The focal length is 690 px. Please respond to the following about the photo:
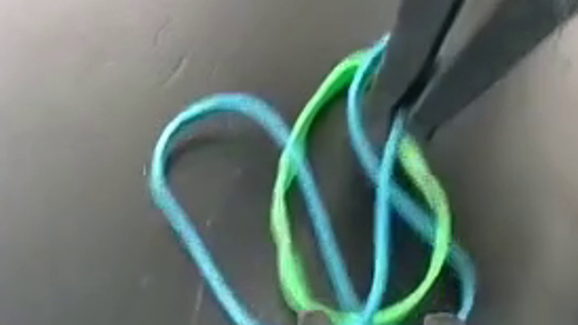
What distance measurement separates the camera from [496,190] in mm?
166

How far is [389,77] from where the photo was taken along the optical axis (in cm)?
13.4

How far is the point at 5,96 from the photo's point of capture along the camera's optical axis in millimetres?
177

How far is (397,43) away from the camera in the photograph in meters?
0.13

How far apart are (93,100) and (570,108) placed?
4.93 inches

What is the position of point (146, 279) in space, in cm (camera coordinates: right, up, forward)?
(-3.1, -2.6, 14.9)

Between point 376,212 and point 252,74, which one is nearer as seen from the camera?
point 376,212

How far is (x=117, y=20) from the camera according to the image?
194 mm

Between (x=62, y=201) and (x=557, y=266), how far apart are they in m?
0.12

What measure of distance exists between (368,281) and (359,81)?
0.05 meters

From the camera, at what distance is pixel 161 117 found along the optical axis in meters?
0.17

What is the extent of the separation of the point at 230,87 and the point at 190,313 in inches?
2.49

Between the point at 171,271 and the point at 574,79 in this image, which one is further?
the point at 574,79

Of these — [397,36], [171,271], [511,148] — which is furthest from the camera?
[511,148]

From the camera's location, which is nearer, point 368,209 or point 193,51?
point 368,209

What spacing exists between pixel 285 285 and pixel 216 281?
15 mm

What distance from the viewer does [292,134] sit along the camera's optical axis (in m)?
0.17

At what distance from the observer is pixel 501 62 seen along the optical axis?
122 millimetres

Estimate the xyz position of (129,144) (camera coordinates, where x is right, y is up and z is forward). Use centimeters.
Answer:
(-3.9, 0.4, 17.0)

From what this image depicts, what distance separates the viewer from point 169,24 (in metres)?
0.19

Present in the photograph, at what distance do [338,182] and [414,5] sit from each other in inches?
2.09

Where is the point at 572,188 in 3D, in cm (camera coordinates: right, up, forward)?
(7.1, -0.7, 16.7)

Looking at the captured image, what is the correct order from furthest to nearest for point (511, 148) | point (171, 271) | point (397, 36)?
point (511, 148)
point (171, 271)
point (397, 36)
